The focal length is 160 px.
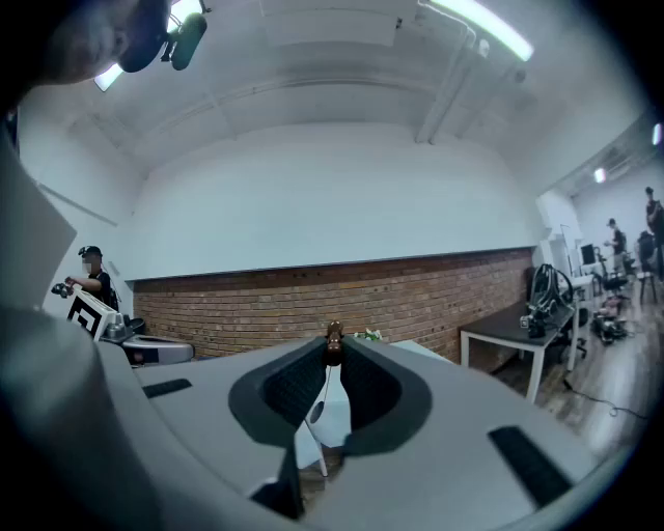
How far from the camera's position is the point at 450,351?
110.0 centimetres

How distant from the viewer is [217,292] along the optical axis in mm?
1198

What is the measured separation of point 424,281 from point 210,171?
241.5 cm

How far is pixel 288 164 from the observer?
1.293 meters

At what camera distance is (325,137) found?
4.498 feet

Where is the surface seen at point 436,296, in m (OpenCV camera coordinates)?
(0.904, 0.289, 1.204)

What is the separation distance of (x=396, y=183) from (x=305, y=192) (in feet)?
2.681

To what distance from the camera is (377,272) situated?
1.245m

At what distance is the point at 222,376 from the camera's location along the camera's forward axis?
44 millimetres

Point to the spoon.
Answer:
(333, 339)

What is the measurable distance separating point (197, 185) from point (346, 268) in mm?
1783

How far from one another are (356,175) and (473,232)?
1234 mm

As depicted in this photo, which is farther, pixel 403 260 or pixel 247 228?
pixel 403 260

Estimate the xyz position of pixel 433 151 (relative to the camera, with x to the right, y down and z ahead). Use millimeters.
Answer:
(1143, -1265, 1374)

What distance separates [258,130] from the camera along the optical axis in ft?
4.600

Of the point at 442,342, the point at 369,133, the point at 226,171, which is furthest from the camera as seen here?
the point at 369,133

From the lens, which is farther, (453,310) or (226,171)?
(226,171)

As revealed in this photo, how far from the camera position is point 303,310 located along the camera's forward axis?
1180 mm
